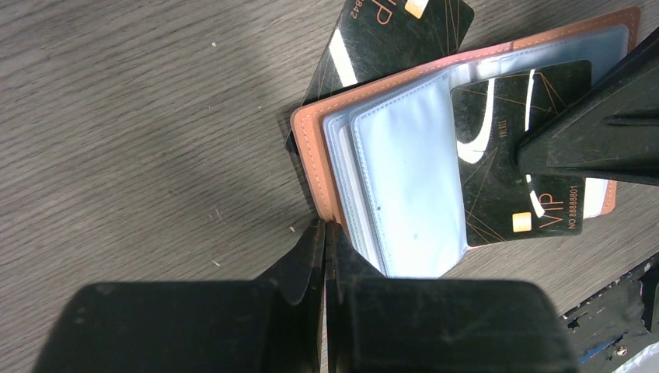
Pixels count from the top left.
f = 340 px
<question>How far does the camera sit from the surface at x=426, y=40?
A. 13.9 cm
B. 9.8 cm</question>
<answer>A</answer>
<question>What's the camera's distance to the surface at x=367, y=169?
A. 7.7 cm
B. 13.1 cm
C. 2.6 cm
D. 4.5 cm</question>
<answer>B</answer>
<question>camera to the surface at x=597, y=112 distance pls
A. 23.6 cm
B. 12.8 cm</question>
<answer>B</answer>
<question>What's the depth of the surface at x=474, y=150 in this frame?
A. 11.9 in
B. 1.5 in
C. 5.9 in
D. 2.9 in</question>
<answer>C</answer>
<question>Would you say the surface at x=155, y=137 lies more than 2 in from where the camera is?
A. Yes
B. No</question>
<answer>A</answer>
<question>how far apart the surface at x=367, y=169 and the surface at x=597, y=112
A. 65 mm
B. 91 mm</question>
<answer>B</answer>
